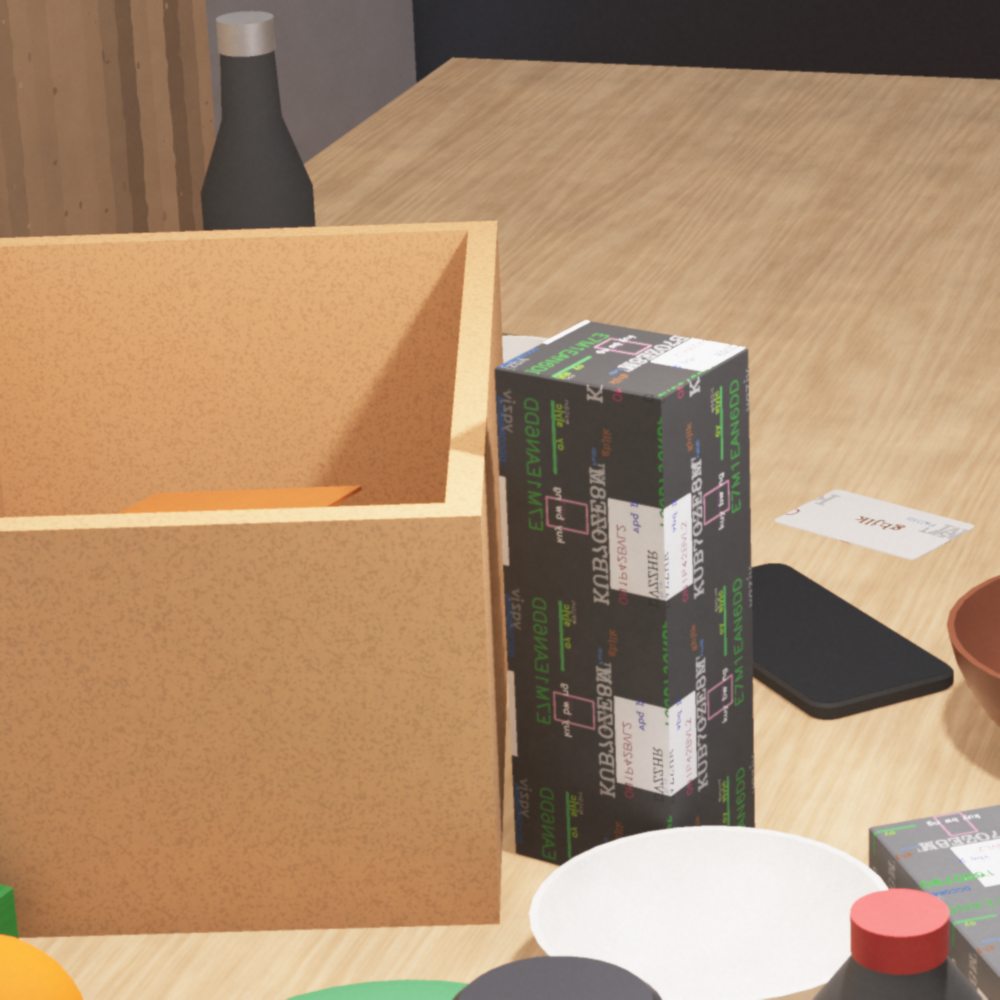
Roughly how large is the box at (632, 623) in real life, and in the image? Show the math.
Actual size ~ 19.7 cm
Endpoints: (619, 326), (642, 833)
Size in the image = sqrt((642 - 619)**2 + (833 - 326)**2) = 508 px
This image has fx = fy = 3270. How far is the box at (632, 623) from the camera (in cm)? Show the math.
Distance = focal length * actual size / size in the image = 3270 * 19.7 / 508 = 126.8 cm
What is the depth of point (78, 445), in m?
1.585
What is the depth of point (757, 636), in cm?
148.7
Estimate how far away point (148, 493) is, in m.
1.594
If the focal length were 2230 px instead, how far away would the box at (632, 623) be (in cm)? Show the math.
Distance = focal length * actual size / size in the image = 2230 * 19.7 / 508 = 86.5 cm
